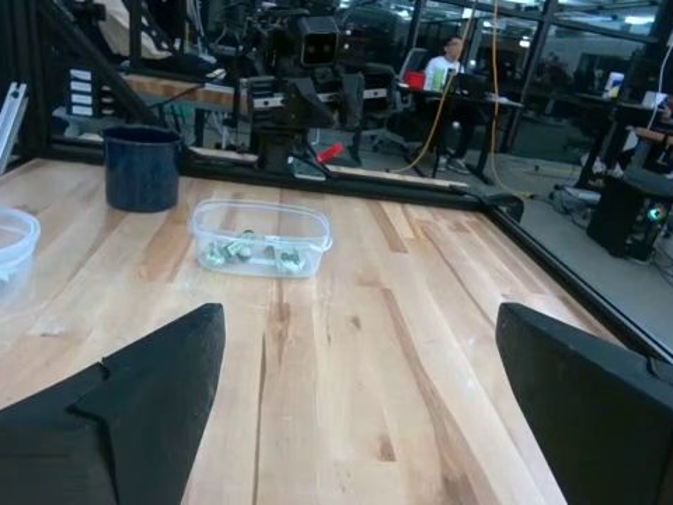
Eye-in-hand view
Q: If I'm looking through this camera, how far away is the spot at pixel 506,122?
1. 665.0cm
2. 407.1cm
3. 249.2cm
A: 2
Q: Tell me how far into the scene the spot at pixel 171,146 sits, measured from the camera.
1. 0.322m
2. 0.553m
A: 2
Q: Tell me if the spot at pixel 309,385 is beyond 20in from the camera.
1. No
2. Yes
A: 1
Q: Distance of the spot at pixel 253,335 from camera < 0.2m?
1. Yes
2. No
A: 2
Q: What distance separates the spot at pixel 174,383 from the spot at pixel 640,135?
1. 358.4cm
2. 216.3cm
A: 1
